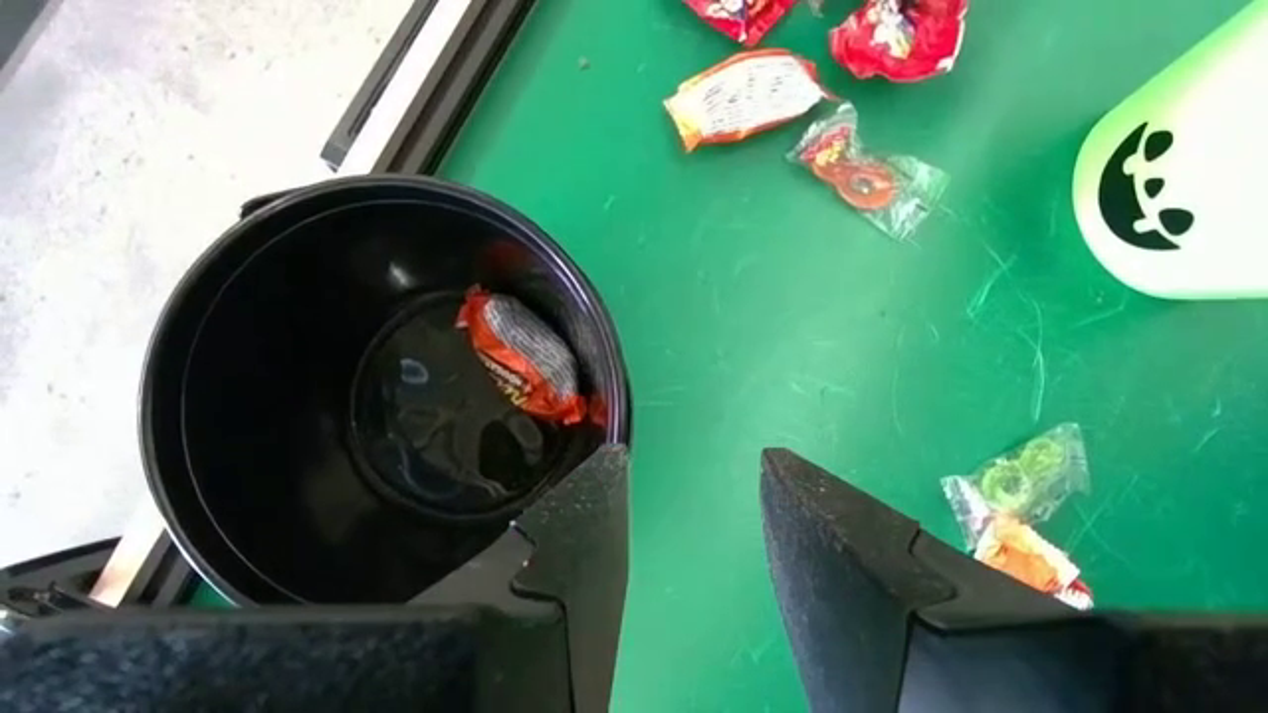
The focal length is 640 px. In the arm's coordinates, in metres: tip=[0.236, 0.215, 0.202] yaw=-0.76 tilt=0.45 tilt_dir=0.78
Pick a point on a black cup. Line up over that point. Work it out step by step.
Black cup: pixel (377, 397)
Going straight down, the gripper lands at: (658, 443)
Error right in the image ≈ -0.134 m
Error up in the image ≈ 0.023 m
Image right, in the arm's axes = (cos(yaw), sin(yaw)) = (cos(-0.76), sin(-0.76)) = (0.725, -0.689)
Image up, in the arm's axes = (-sin(yaw), cos(yaw)) = (0.689, 0.725)
Move = error right · image right + error up · image up = -0.134 · (0.725, -0.689) + 0.023 · (0.689, 0.725) = (-0.081, 0.109) m
Target = tip + move = (0.236, 0.215) + (-0.081, 0.109) = (0.155, 0.324) m
Length of the move = √((-0.081)² + 0.109²) = 0.136 m
Lined up before moving (within 0.02 m)? 0.136 ≥ 0.02, so no
